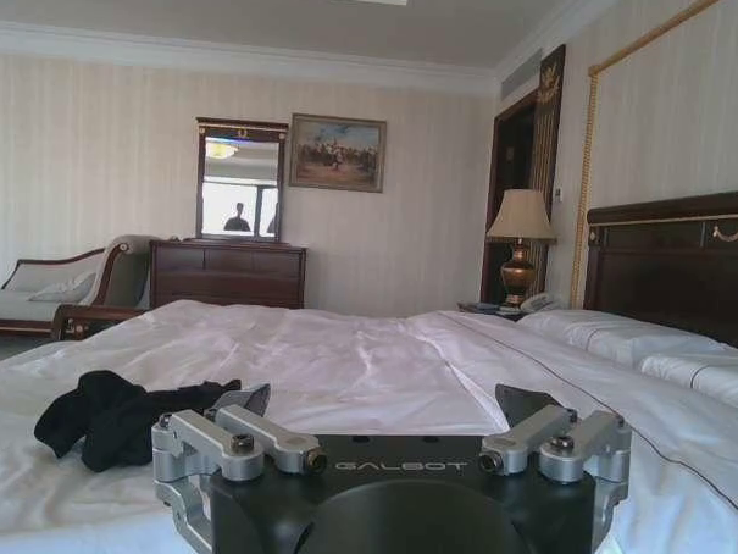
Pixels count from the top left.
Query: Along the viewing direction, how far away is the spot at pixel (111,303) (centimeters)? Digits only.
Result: 316.3
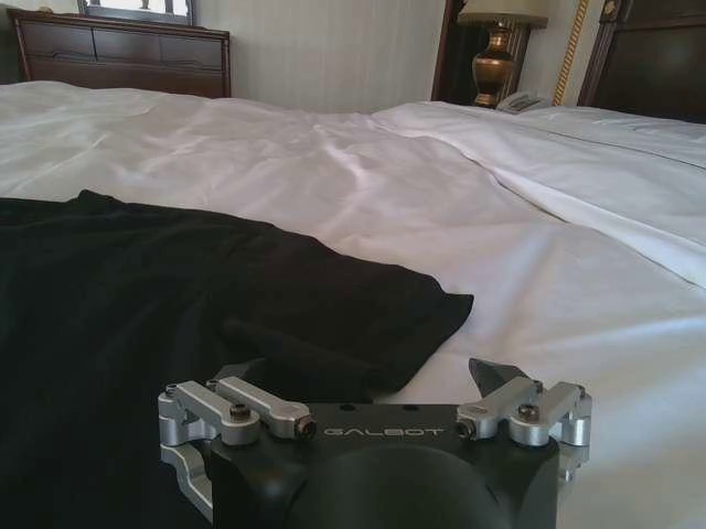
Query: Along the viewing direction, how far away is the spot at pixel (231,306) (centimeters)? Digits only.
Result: 26.8
